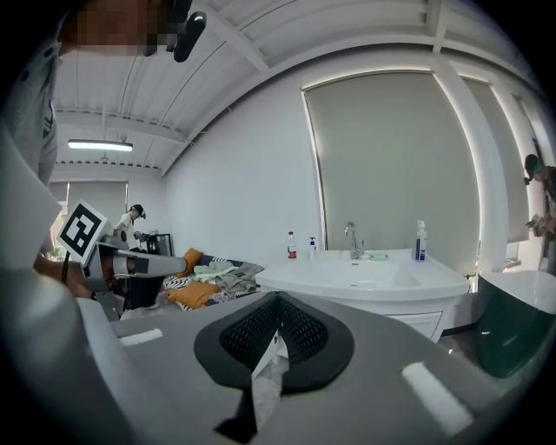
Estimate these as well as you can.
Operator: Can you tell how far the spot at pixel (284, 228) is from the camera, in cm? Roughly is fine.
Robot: About 114 centimetres.
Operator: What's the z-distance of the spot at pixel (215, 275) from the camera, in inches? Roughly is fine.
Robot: About 47 inches.
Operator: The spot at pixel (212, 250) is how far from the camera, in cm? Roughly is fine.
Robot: About 172 centimetres.
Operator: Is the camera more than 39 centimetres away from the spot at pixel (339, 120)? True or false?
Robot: True.
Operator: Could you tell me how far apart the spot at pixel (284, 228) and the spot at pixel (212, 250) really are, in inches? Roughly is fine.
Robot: About 47 inches.
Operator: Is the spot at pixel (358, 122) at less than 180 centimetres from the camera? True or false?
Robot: True.
